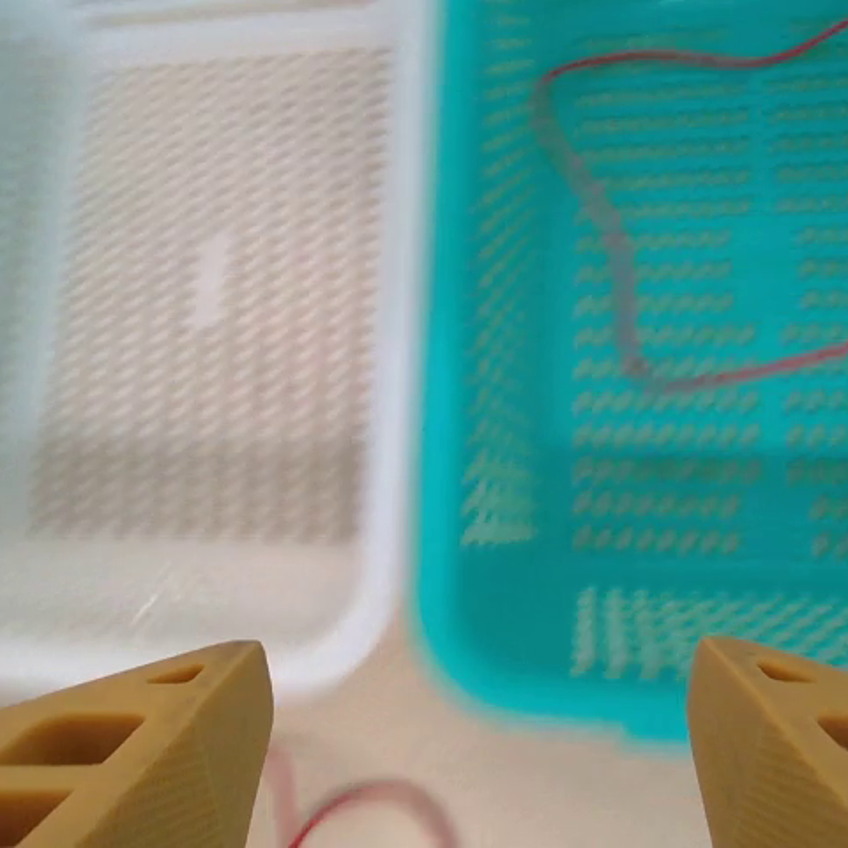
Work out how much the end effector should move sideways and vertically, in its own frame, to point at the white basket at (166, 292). 16.2 centimeters left / 2.9 centimeters down.
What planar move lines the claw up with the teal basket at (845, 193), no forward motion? 16.3 centimeters right / 2.3 centimeters up.
